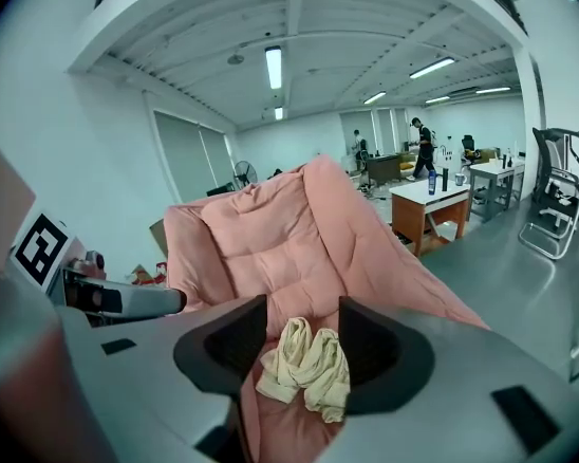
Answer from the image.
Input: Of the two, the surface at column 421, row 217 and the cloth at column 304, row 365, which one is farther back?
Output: The surface at column 421, row 217
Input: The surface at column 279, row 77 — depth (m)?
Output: 1.908 m
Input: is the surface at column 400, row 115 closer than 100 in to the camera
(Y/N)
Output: N
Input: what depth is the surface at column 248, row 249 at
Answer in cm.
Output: 53.7 cm
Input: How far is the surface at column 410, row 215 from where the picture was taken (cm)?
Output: 104.7 cm
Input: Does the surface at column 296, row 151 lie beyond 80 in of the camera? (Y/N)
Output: Y
